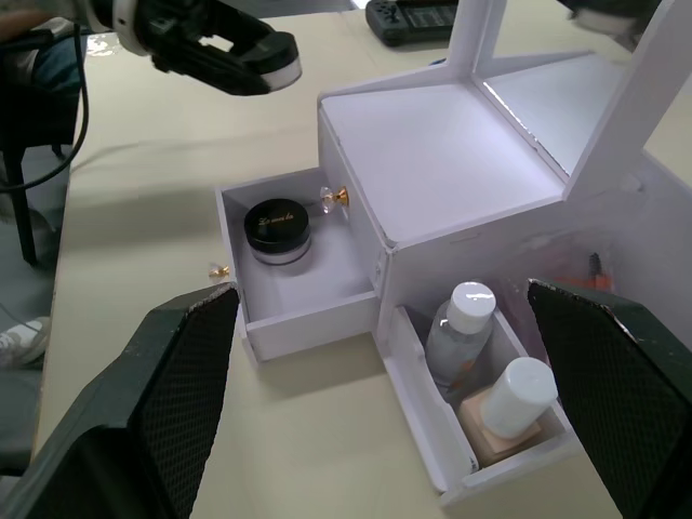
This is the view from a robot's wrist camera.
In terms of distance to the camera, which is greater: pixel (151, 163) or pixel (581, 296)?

pixel (151, 163)

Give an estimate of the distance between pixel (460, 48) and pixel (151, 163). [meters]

roughly 0.326 m

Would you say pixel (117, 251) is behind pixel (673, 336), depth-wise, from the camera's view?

yes

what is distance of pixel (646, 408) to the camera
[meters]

roughly 0.064 m

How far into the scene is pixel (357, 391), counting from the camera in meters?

roughly 0.305 m

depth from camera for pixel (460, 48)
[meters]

roughly 0.331 m

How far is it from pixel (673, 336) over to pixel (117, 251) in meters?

roughly 0.403 m

